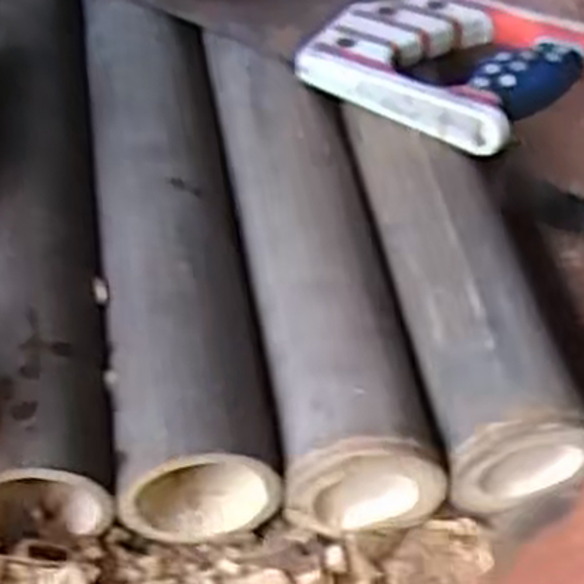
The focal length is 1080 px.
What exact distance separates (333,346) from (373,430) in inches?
1.97

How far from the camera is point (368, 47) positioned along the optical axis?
624 mm

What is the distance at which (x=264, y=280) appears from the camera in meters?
0.54

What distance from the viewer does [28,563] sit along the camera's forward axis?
46.8 cm

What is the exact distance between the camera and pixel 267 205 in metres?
0.57

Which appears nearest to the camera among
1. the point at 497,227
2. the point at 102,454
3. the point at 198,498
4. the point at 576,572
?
the point at 576,572

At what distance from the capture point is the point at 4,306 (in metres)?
0.50

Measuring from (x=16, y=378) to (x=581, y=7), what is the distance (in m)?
0.56

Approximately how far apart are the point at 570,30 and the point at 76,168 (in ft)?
0.97

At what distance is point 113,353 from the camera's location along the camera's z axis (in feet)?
1.67

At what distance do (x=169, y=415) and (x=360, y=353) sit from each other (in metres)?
0.10

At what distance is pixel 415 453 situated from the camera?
1.534 ft

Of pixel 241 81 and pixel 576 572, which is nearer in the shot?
pixel 576 572

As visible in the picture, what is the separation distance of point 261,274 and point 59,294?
3.97 inches

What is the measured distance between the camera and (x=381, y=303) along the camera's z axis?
52.7 centimetres

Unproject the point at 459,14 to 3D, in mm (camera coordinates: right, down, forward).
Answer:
(98, -162, 648)

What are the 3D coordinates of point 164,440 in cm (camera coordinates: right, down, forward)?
(-5.3, 6.2, 45.1)

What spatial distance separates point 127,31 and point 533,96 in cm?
24.3

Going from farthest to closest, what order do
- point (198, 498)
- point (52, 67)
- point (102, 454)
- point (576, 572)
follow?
point (52, 67)
point (198, 498)
point (102, 454)
point (576, 572)

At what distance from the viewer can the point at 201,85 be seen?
2.110 feet

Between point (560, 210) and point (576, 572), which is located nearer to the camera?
point (576, 572)

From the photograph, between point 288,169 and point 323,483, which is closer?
point 323,483

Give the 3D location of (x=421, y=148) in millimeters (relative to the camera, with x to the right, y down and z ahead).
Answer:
(70, -78, 598)
